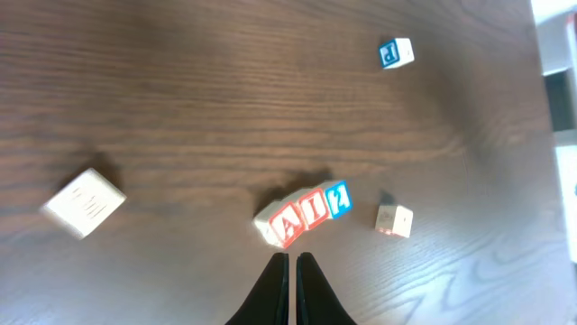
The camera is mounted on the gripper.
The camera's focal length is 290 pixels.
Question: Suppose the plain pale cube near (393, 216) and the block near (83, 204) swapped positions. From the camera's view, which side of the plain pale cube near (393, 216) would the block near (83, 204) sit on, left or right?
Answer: right

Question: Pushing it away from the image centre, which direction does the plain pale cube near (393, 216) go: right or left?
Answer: right

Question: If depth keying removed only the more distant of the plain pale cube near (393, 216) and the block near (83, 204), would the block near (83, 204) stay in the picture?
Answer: yes

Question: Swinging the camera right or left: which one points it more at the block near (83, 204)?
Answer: left

